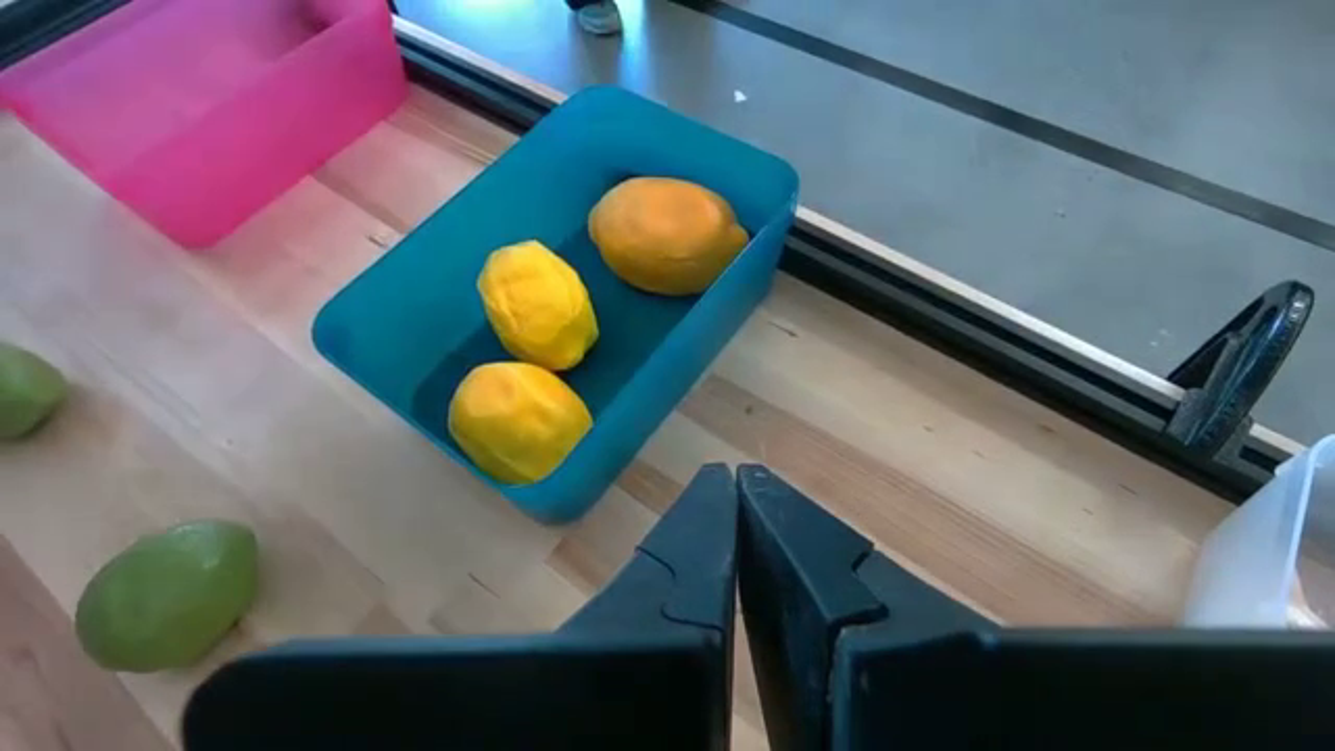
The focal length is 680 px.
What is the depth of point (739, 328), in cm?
32.9
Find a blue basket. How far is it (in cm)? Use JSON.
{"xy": [618, 420], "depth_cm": 25.2}
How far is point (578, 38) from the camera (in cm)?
195.7
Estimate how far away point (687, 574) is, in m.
0.067
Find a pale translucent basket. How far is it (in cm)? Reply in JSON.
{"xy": [1283, 553], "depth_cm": 20.8}
